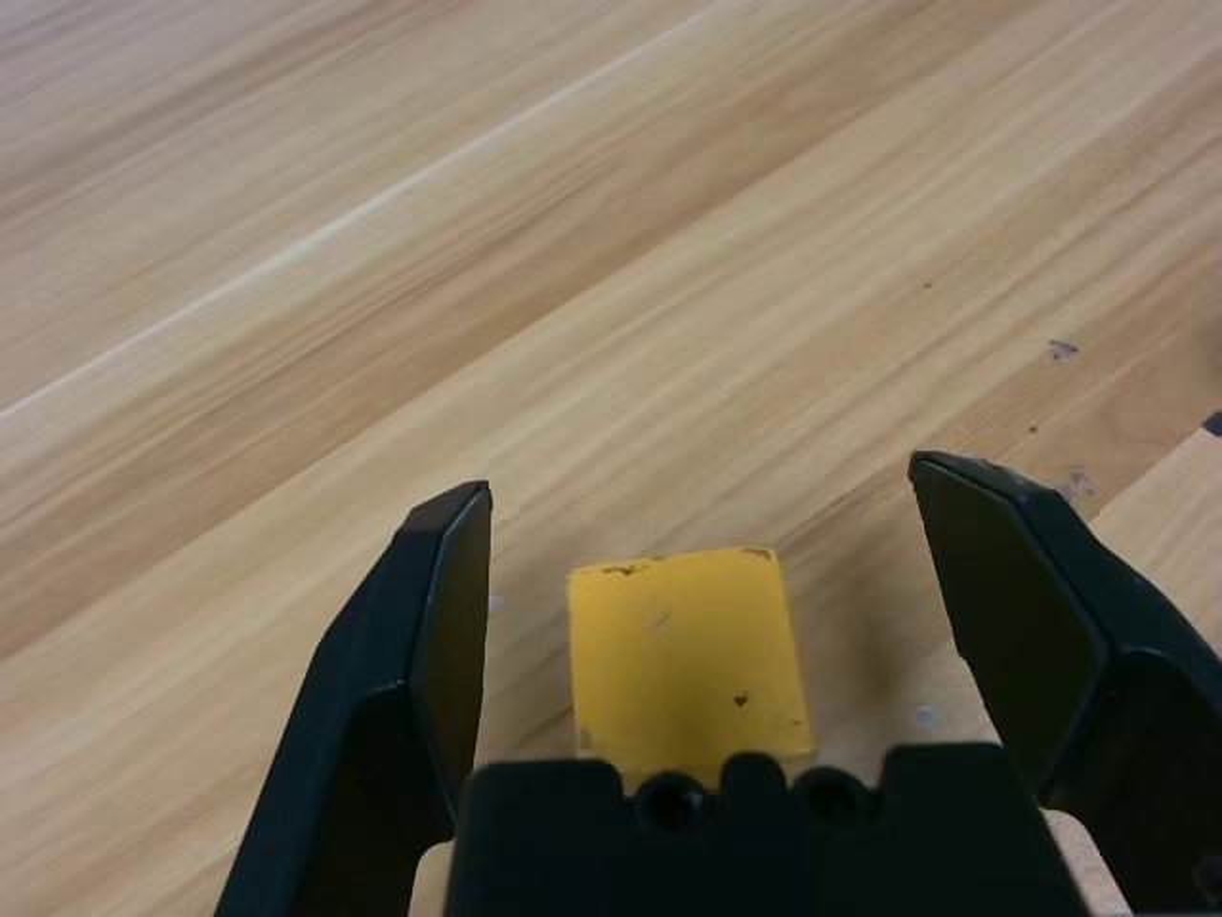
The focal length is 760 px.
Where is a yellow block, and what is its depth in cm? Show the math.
Position in the image: (688, 648)
Endpoints: (574, 687), (797, 657)
Span in the image = √((797 - 574)² + (687 - 657)²) = 225 px
Actual span ≈ 3.9 cm
Depth = focal length × actual span / span in the image = 760 × 3.9 / 225 = 13.2 cm
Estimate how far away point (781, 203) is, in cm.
23.4
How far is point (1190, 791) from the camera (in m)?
0.070
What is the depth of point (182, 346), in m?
0.241
